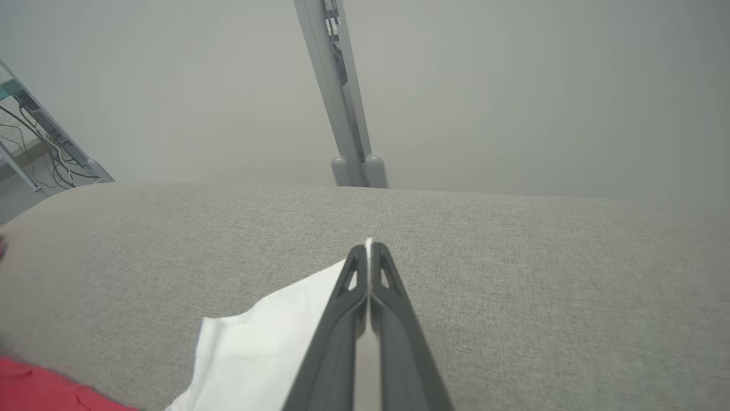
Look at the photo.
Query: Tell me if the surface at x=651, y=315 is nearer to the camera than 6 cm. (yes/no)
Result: No
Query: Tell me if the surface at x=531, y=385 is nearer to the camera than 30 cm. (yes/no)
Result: Yes
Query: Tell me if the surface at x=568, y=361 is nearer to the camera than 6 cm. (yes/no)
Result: No
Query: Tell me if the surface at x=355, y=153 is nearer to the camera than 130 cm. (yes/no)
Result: Yes
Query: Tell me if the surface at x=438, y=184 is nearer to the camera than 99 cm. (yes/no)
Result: Yes
